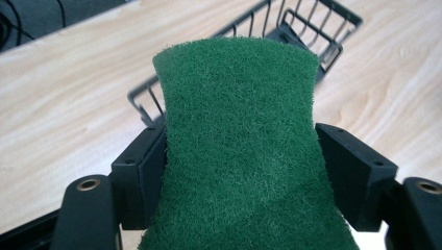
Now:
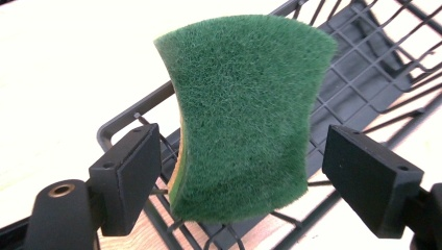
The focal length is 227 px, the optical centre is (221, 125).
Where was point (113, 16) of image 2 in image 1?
[117, 42]
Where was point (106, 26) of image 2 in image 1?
[113, 50]
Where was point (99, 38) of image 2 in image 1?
[108, 58]
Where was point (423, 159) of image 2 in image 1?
[337, 122]
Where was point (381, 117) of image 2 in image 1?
hidden
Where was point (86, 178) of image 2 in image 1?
[105, 153]
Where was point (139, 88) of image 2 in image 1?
hidden
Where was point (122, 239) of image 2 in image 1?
hidden
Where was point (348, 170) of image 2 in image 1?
on the gripper
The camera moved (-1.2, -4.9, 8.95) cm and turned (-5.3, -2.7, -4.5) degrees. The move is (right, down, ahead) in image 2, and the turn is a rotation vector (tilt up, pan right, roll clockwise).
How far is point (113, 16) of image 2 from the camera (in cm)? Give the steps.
Match in image 1: (117, 42)
Lens distortion: small
Without the rotation = (117, 42) rotated by (5.3, 2.7, 4.5) degrees = (134, 11)
Shift in x = 134 - 113 = 21 px
Pixels from centre = 134 - 221 = -87 px
Depth = (focal length * move right - pixels from centre * move ahead) / shift = (227 * (-1.2) - (-87) * 8.95) / 21 = (-272.4 - (-778.65)) / 21 = 506.25 / 21 = 24.1 cm
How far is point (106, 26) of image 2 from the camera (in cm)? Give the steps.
Match in image 1: (113, 50)
Lens distortion: small
Without the rotation = (113, 50) rotated by (5.3, 2.7, 4.5) degrees = (129, 20)
Shift in x = 129 - 106 = 23 px
Pixels from centre = 129 - 221 = -92 px
Depth = (focal length * move right - pixels from centre * move ahead) / shift = (227 * (-1.2) - (-92) * 8.95) / 23 = (-272.4 - (-823.4)) / 23 = 551 / 23 = 24.0 cm
